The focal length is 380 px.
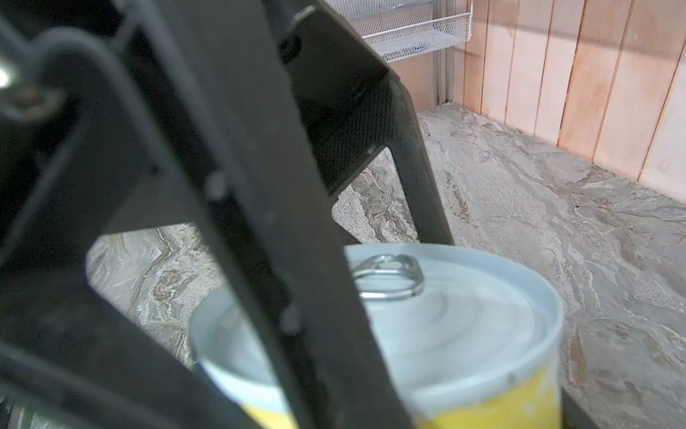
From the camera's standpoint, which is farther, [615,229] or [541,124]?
[541,124]

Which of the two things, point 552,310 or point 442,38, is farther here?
point 442,38

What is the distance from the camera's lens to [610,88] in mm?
498

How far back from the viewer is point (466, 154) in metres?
0.60

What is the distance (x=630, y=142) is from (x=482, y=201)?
0.24 metres

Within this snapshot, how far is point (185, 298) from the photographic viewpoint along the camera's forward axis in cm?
44.6

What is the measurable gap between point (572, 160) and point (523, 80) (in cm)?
17.8

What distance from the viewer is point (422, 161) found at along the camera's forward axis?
116 mm

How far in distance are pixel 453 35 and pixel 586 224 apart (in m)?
0.39

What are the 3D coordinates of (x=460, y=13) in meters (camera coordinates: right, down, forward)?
(0.226, -0.363, 0.676)

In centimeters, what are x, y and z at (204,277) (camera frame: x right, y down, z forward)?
(-16.0, 6.7, 46.7)

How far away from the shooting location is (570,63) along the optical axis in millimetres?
541

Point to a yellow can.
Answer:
(479,379)

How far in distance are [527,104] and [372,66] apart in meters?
0.64

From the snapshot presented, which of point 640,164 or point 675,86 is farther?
point 640,164

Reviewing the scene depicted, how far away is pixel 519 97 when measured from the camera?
64.9cm

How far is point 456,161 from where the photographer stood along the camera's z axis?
58.5 cm

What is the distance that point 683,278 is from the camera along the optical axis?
34.9 cm
